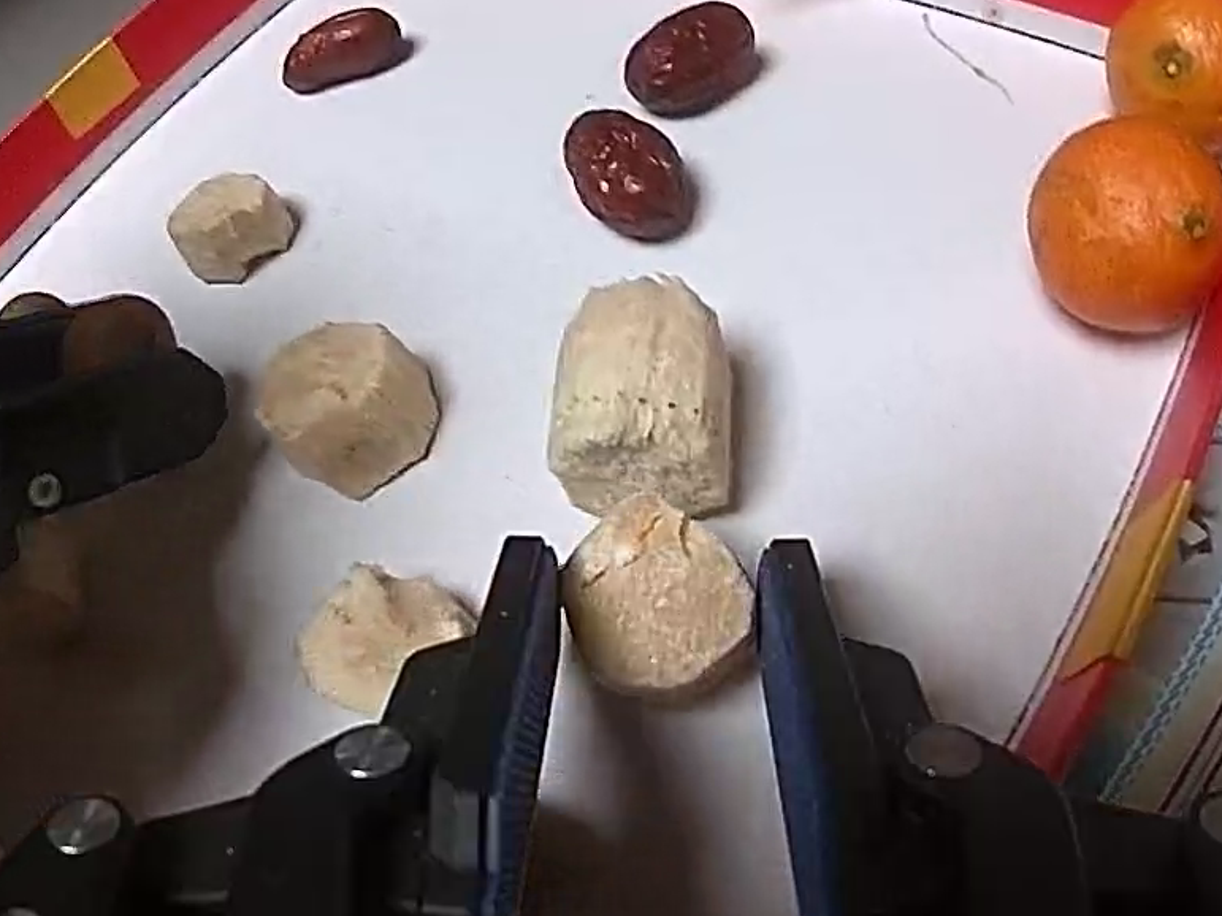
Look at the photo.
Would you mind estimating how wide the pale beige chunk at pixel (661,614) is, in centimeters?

2.5 centimeters, roughly.

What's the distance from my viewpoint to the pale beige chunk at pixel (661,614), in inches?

It's 4.5 inches away.

